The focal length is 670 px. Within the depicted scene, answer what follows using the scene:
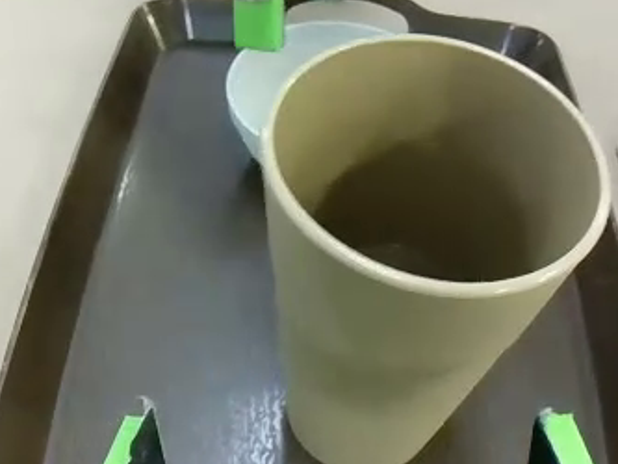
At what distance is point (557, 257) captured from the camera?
172 millimetres

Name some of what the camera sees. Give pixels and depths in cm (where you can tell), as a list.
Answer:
- brown tray (179, 327): 30.6 cm
- tan cup (425, 275)

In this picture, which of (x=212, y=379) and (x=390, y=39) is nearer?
(x=390, y=39)

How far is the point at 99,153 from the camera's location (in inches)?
13.95

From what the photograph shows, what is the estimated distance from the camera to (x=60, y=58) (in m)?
0.433

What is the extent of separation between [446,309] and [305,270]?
3.4cm

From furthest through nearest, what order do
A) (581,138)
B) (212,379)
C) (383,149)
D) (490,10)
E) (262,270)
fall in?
1. (490,10)
2. (262,270)
3. (212,379)
4. (383,149)
5. (581,138)

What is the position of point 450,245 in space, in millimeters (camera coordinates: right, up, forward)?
(51, -5, 240)

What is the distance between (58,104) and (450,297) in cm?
34.2

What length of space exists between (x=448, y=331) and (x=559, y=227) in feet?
0.177

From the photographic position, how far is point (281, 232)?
0.157 metres

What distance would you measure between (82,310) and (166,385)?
5.8 centimetres

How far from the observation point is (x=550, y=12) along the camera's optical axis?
1.623 feet

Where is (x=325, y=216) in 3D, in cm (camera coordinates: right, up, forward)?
(0.6, 0.6, 23.5)

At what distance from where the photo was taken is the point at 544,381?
294mm

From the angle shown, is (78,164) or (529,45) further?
(529,45)

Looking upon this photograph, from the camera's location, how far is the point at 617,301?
0.996 ft

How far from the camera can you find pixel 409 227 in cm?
24.6
